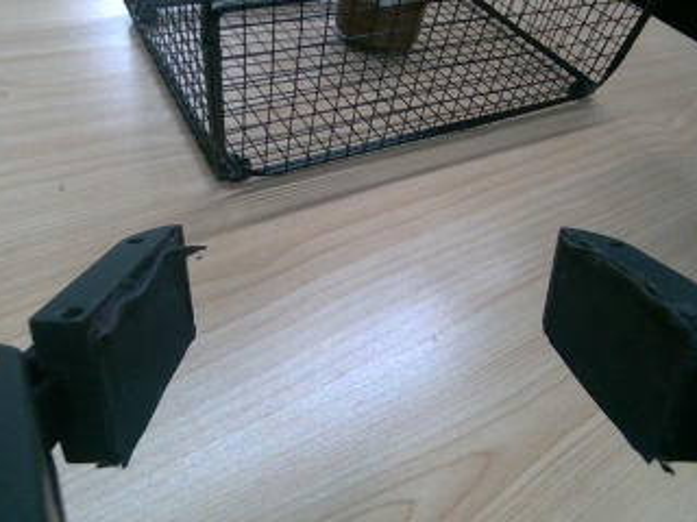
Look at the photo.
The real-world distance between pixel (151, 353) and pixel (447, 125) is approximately 279mm.
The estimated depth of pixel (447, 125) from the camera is 320mm.
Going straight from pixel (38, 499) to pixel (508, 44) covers 461mm.
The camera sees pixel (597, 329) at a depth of 90mm.
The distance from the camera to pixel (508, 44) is 416mm.
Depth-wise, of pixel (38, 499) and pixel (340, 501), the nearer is pixel (38, 499).
